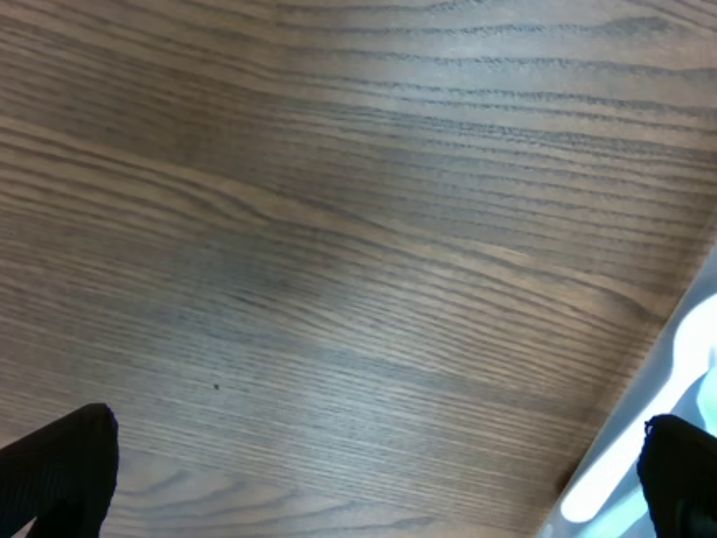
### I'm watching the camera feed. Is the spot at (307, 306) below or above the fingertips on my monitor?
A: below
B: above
B

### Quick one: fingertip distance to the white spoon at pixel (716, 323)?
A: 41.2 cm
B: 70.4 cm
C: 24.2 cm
C

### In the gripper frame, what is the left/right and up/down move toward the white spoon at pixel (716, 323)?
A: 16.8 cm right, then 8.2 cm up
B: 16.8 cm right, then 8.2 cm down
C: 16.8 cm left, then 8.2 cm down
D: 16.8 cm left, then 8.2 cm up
B

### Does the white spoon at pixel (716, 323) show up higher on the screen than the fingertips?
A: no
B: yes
B

